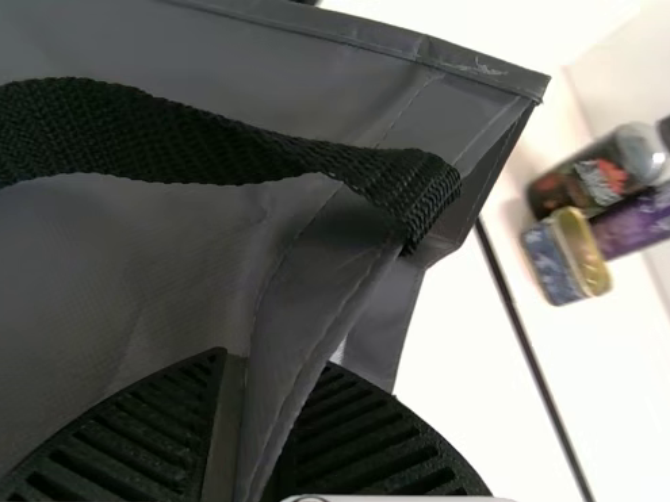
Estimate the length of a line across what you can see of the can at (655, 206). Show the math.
Actual size ~ 4.9 cm
Edge pixels: (649, 189), (668, 237)
Size in the image = sqrt((668 - 649)**2 + (237 - 189)**2) = 52 px
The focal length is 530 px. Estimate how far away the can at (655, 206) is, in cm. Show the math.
Distance = focal length * actual size / size in the image = 530 * 4.9 / 52 = 49.9 cm
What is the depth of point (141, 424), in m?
0.096
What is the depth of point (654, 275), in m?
0.671
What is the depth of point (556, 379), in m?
0.528
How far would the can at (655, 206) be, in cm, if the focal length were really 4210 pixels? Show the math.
Distance = focal length * actual size / size in the image = 4210 * 4.9 / 52 = 396.7 cm
